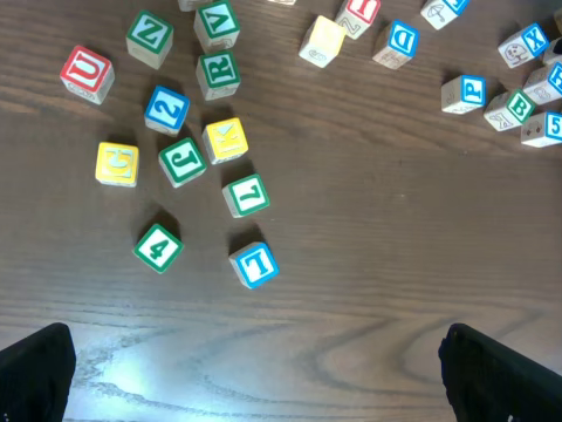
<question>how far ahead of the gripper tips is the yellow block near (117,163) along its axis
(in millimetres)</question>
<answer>217</answer>
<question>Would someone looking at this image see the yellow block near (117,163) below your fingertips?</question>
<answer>no</answer>
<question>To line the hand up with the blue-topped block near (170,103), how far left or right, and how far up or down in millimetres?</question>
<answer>left by 70 and up by 14</answer>
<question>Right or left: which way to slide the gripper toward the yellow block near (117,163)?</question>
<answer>left</answer>
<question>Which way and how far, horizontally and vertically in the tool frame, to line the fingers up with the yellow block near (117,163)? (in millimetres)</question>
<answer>left by 109 and down by 26</answer>
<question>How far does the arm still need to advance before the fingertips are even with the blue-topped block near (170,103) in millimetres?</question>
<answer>251</answer>
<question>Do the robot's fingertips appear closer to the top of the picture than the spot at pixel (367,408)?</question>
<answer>yes</answer>
